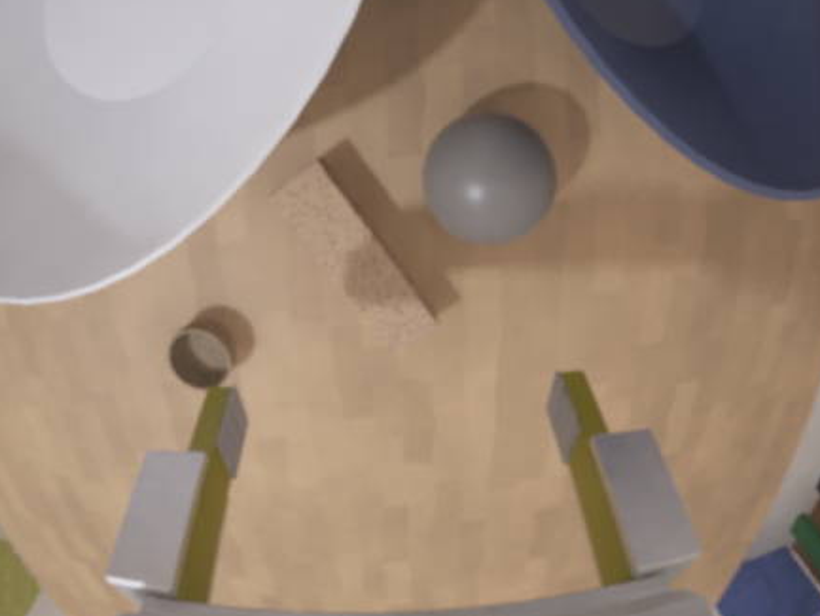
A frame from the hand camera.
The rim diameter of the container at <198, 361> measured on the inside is 33 millimetres.
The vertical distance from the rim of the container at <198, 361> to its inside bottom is 16 millimetres.
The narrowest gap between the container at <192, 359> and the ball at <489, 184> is 119 millimetres.
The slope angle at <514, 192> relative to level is 8 degrees.
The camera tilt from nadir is 21 degrees.
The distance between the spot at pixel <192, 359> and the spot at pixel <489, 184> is 180 millimetres.
